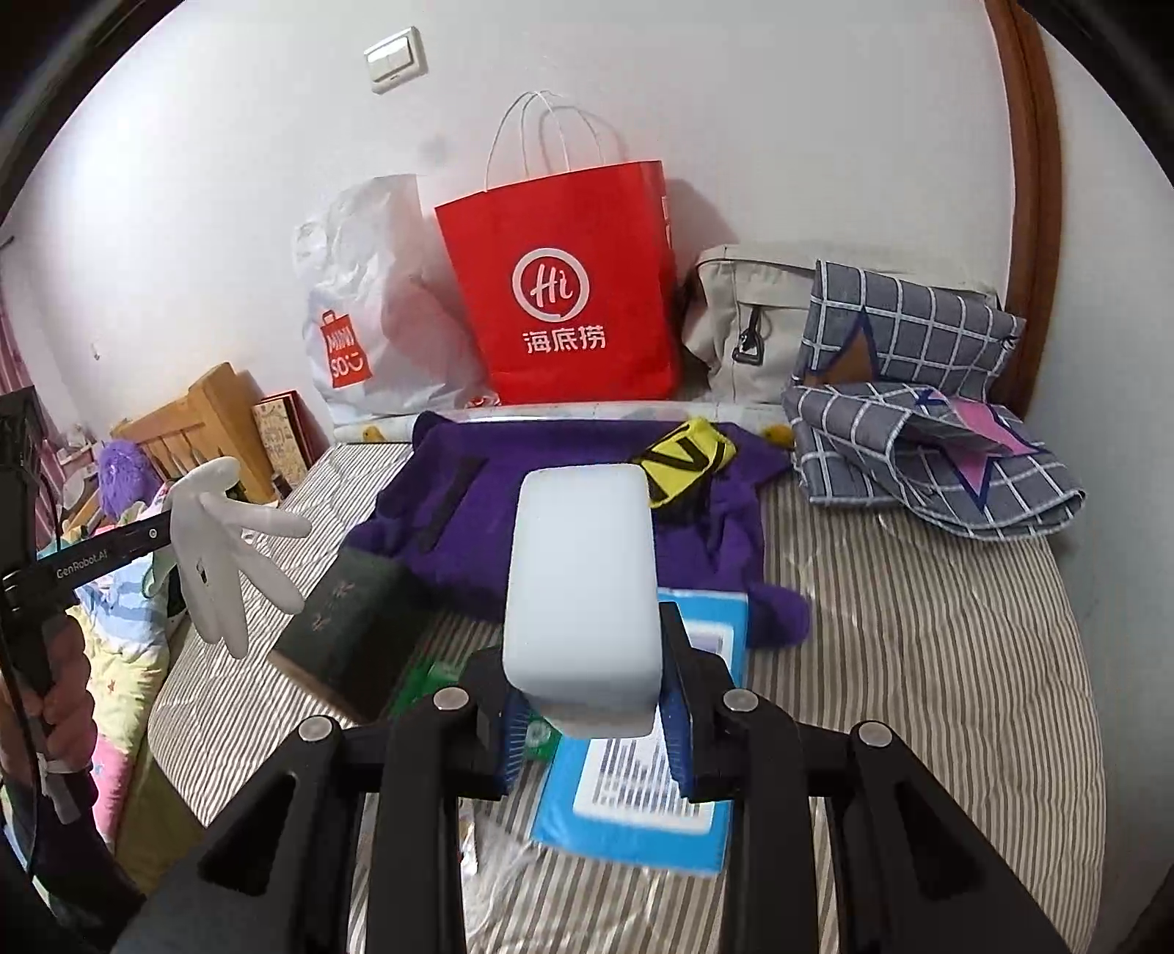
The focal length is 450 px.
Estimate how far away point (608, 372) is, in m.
0.492
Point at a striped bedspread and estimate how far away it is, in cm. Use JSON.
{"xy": [943, 637], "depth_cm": 24.6}
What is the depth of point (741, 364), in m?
0.440
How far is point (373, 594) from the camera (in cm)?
29.0
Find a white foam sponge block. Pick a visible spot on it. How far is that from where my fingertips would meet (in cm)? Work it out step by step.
Where the fingertips would meet: pixel (600, 623), depth ≈ 12.9 cm
White foam sponge block: pixel (580, 641), depth ≈ 8.6 cm
Forward = object depth − fingertip depth = 8.6 − 12.9 = -4.3 cm
Right of the fingertips ≈ -0.4 cm
Down from the fingertips ≈ -0.9 cm
Straight-line distance = √(forward² + right² + down²) = √((-4.3)² + (-0.4)² + (-0.9)²) = 4.4 cm
